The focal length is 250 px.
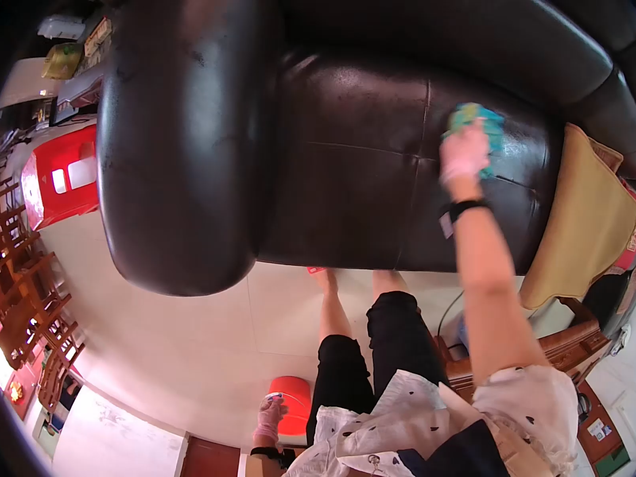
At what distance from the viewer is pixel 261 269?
1005mm

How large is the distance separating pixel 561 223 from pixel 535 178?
0.155 meters

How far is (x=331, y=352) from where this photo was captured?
2.252 ft

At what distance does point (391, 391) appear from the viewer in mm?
407

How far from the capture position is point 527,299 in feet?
1.811

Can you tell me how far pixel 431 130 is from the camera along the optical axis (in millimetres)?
444

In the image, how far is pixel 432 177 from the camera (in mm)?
487

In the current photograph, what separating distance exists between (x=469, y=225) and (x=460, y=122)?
216 millimetres

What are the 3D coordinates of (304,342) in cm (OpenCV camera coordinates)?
(-7.8, 52.9, 117.4)

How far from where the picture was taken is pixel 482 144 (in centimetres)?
38.7

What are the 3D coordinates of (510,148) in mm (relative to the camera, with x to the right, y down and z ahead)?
(451, -222, 423)

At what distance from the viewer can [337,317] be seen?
805 millimetres

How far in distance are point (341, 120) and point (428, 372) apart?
54.1 centimetres

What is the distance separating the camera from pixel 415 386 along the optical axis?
1.305 ft

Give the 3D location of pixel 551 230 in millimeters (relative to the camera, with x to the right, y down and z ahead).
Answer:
(650, -25, 453)

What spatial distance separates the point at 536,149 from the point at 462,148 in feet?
1.012
